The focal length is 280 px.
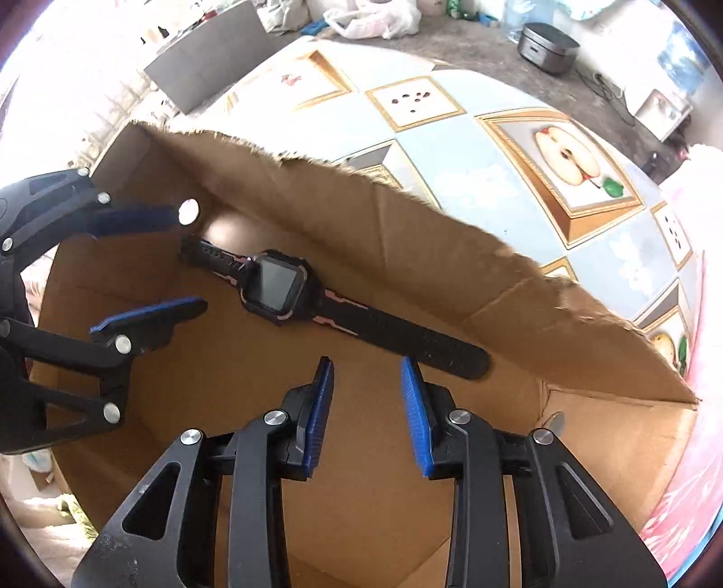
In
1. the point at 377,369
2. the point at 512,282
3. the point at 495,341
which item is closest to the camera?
the point at 512,282

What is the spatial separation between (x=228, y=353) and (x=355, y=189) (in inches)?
5.89

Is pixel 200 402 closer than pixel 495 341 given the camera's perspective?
No

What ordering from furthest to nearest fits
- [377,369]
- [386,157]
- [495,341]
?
[386,157] > [377,369] > [495,341]

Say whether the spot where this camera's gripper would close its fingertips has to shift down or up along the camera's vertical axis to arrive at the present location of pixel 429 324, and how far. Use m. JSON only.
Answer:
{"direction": "up", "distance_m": 0.021}

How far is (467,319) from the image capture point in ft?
0.407

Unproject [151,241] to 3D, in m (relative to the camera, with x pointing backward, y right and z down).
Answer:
(-0.154, -0.159, -0.041)

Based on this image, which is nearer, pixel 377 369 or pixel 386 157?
pixel 377 369

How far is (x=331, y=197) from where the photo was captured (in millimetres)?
84

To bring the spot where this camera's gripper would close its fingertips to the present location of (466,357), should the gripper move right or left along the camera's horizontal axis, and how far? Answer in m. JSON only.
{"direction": "right", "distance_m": 0.054}

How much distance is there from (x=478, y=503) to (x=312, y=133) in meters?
0.251

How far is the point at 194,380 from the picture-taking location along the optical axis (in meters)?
0.167

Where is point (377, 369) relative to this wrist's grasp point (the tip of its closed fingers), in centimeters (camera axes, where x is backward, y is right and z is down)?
(-2.8, 0.4, 0.5)

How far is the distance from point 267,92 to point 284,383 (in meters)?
0.283

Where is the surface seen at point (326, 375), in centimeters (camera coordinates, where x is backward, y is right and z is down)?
(-10.4, -1.7, 3.0)

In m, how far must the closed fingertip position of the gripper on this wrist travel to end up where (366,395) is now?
0.033

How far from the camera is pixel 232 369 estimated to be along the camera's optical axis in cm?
16.6

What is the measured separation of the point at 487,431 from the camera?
0.229 ft

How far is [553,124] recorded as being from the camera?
0.586ft

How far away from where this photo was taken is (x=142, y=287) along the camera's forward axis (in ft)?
0.531

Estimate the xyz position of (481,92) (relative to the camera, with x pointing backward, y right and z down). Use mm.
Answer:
(-193, 105, -191)

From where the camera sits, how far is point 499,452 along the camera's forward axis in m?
0.061

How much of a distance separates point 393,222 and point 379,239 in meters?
0.019

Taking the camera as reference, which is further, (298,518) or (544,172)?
(544,172)

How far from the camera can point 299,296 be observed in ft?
0.518

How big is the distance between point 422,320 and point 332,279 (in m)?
0.060

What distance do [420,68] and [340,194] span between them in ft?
0.802
